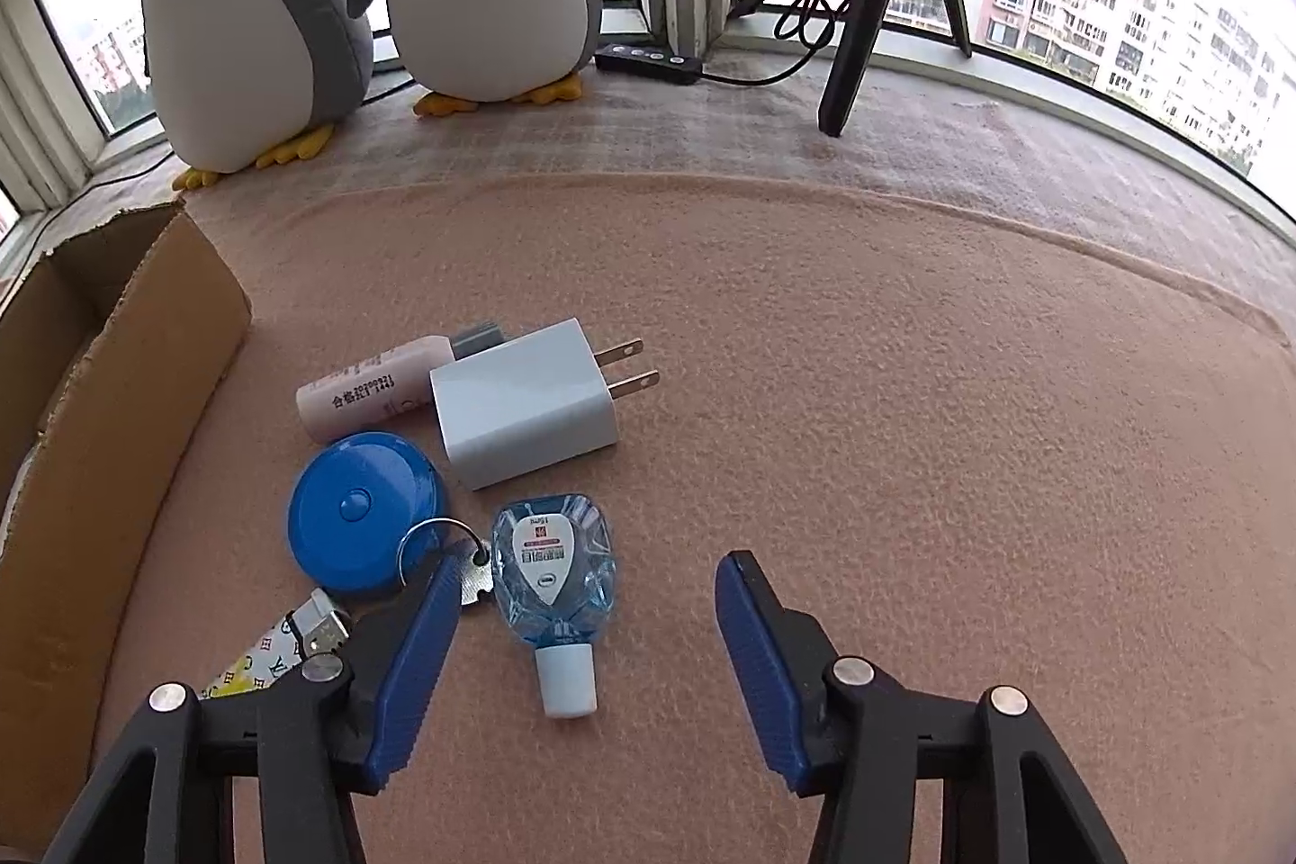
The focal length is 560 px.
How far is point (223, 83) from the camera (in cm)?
25.0
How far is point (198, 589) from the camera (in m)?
0.151
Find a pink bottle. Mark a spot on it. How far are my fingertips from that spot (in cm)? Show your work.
Where the fingertips would meet: at (590, 570), depth ≈ 12.9 cm
Pink bottle: at (391, 382), depth ≈ 16.5 cm
Ahead = object depth - fingertip depth = 16.5 - 12.9 = 3.6 cm
Right of the fingertips ≈ -6.1 cm
Down from the fingertips ≈ -4.7 cm
Straight-line distance = √(ahead² + right² + down²) = √(3.6² + (-6.1)² + (-4.7)²) = 8.5 cm
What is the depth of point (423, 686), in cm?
8.5
